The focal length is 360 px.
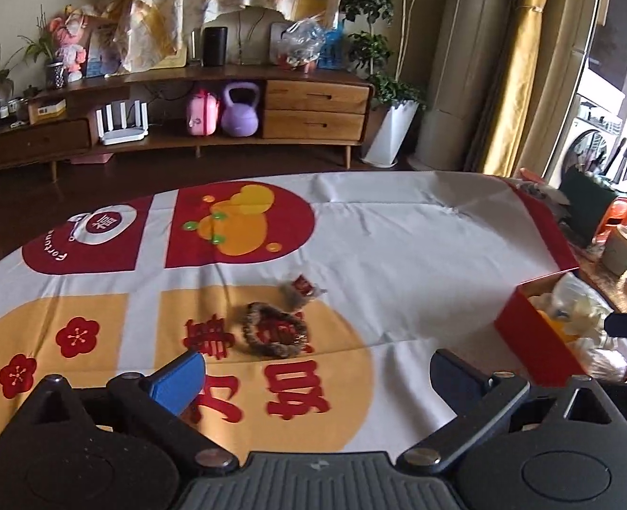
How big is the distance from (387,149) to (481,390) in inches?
70.53

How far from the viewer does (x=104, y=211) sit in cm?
46.4

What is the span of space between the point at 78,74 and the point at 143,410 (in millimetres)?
1884

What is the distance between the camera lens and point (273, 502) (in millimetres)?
43

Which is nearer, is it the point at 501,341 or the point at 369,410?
the point at 369,410

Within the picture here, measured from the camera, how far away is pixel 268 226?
47.9 centimetres

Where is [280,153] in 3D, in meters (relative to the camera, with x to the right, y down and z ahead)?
(-0.166, -0.507, 1.717)

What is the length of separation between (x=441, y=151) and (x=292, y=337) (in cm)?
169.8

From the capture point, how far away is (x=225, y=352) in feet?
1.025

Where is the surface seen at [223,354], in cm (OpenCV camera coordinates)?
(-8.2, 9.1, 30.9)

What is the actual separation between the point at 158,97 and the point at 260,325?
1651mm

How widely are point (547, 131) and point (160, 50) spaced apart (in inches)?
75.18

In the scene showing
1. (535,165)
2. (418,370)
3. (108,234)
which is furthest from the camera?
(535,165)

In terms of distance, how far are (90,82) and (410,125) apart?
1.666 metres

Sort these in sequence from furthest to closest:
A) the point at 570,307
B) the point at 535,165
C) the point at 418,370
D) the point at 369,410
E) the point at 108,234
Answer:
the point at 535,165 > the point at 108,234 > the point at 570,307 > the point at 418,370 > the point at 369,410

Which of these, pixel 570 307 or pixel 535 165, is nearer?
pixel 570 307

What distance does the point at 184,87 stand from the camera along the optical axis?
1.559 meters

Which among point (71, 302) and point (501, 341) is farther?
point (501, 341)

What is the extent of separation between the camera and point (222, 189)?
54.5 cm

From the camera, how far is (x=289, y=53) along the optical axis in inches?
56.91

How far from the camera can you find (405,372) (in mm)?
314

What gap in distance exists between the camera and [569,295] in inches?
14.32

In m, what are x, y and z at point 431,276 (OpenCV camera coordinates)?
(0.152, 0.027, 0.440)
